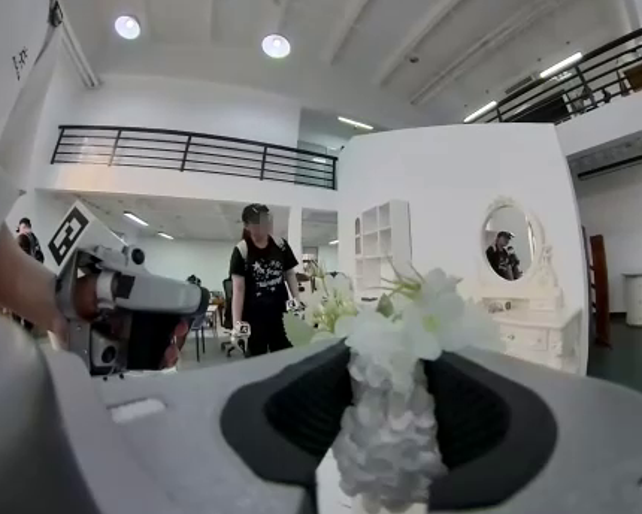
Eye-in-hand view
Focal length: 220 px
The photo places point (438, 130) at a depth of 193 centimetres.
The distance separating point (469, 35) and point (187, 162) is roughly 648 centimetres.
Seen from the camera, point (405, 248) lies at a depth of 237 centimetres.
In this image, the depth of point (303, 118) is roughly 518 centimetres.
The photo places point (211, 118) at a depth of 418 centimetres.
